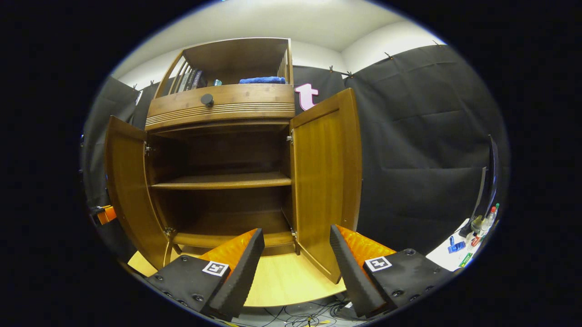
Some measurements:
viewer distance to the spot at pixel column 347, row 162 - 8 cm
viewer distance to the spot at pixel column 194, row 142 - 24 cm
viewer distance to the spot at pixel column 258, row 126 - 18 cm
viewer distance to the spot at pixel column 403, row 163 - 28 cm
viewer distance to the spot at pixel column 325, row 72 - 39 cm
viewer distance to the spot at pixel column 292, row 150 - 16 cm
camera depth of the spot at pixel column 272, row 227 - 23 cm
